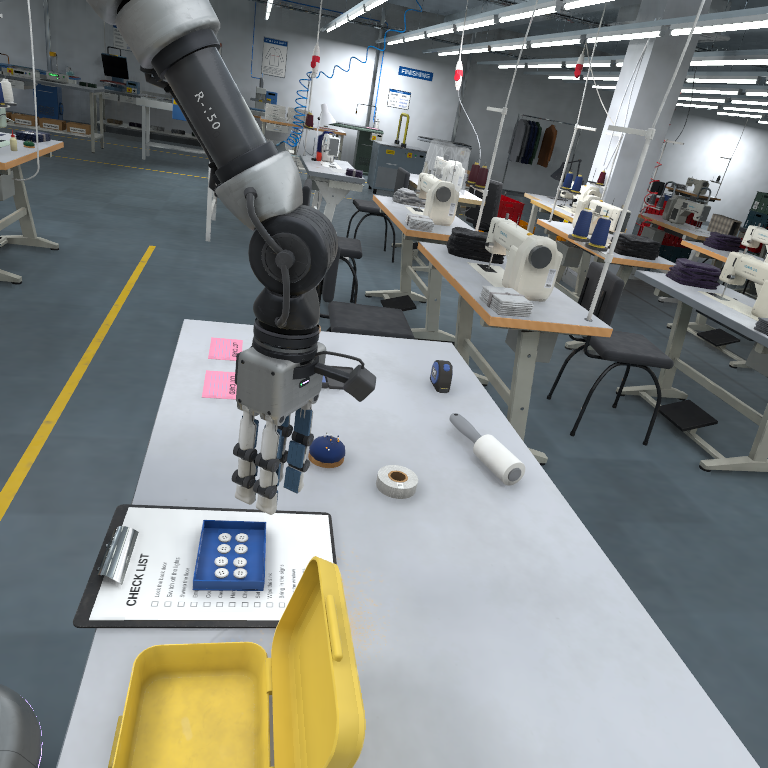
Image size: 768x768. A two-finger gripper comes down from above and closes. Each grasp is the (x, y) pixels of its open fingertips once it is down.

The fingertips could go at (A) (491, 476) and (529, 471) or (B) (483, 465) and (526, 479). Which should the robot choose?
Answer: A

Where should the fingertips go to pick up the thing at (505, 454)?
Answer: [[490, 476], [529, 471]]

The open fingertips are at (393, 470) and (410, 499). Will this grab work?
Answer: Yes

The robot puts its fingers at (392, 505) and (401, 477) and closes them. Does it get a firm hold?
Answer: No

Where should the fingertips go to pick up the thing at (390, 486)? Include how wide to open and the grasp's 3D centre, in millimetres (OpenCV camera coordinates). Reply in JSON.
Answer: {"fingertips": [[371, 479], [421, 490]], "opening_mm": 90, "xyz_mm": [22, 177, 1060]}

